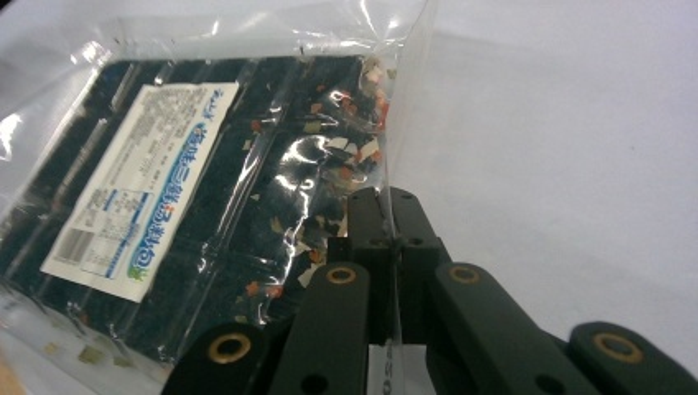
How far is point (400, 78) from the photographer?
154mm

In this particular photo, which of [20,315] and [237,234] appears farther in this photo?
[20,315]

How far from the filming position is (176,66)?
177mm

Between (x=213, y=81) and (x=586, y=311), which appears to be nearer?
(x=586, y=311)

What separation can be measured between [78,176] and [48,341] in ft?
0.234

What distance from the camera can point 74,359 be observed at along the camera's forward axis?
0.140 metres

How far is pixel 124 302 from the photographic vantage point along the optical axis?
0.410 ft

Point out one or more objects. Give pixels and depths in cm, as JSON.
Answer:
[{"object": "bag", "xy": [204, 204], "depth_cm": 13.2}]

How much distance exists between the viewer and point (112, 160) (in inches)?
6.31

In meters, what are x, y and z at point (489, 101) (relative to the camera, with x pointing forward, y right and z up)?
(0.136, 0.054, 0.037)

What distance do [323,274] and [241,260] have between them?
0.055 metres

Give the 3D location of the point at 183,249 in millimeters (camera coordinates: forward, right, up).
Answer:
(127, -59, -19)

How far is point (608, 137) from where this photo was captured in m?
0.117

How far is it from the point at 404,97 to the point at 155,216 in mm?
109

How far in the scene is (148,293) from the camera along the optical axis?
123 millimetres

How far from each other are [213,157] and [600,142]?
5.46 inches

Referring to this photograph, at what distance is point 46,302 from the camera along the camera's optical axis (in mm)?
137

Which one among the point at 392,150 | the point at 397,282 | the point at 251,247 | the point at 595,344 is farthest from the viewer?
the point at 392,150
